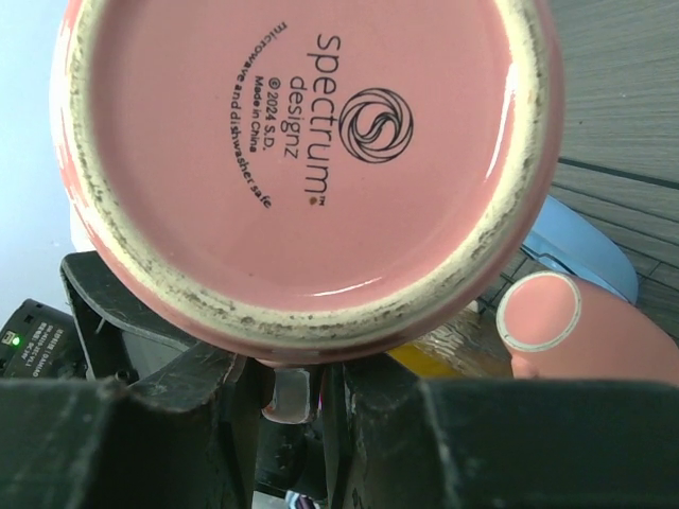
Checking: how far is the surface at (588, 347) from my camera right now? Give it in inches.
11.2 inches.
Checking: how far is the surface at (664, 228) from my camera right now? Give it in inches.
15.9 inches.
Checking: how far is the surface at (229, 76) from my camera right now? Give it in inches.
2.8 inches.
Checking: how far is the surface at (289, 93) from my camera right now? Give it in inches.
2.8 inches.
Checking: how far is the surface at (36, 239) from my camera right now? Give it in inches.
24.7 inches.
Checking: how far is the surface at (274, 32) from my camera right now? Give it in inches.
2.8 inches.
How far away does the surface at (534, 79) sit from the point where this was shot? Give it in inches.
2.9 inches.
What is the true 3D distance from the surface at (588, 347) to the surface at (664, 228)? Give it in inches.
7.4 inches.
